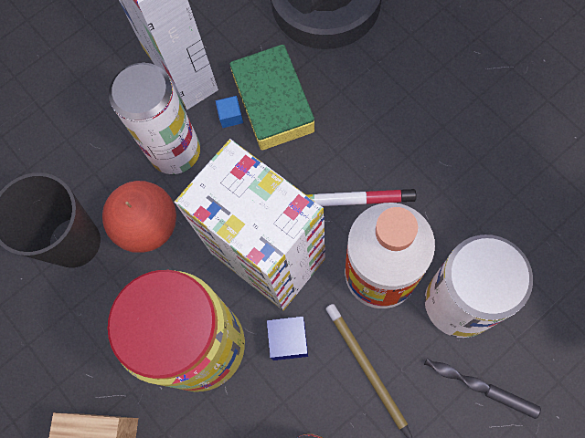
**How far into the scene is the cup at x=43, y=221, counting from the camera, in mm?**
The depth is 630 mm.

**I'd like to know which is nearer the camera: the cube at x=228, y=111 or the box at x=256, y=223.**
The box is closest.

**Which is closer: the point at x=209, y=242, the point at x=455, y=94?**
Closer: the point at x=209, y=242

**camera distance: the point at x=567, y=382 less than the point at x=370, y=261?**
No

